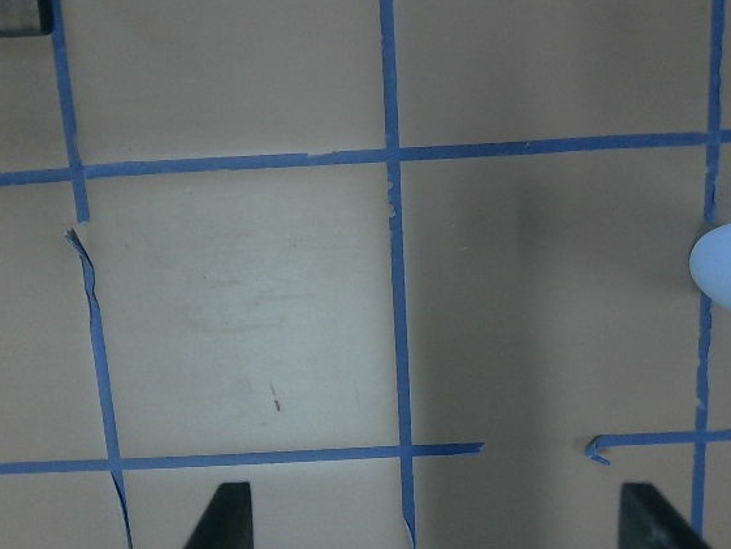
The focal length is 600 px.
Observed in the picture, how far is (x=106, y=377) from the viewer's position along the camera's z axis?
0.489m

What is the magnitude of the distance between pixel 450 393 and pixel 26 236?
352 millimetres

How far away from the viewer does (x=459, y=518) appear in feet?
1.634

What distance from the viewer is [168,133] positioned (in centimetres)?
45.6

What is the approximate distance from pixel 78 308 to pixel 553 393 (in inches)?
15.02

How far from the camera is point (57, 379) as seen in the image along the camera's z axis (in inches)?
19.30

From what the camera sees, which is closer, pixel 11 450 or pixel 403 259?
pixel 403 259

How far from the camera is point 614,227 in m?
0.456

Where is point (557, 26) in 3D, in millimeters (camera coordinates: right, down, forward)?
(139, -180, 434)

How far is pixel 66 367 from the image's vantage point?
0.488 meters

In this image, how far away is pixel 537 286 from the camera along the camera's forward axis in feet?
1.526

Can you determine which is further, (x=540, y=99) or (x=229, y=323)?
(x=229, y=323)

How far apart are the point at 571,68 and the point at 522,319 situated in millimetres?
191

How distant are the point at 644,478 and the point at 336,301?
29.2 centimetres

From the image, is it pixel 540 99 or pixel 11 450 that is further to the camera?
pixel 11 450

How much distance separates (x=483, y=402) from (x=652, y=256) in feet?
0.569

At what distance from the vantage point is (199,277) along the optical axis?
47.3 cm

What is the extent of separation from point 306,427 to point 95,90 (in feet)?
0.994

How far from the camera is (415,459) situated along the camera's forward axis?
491 mm

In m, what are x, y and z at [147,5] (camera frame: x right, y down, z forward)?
(-0.157, -0.194, 0.442)

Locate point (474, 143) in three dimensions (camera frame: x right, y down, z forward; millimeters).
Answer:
(81, -98, 450)
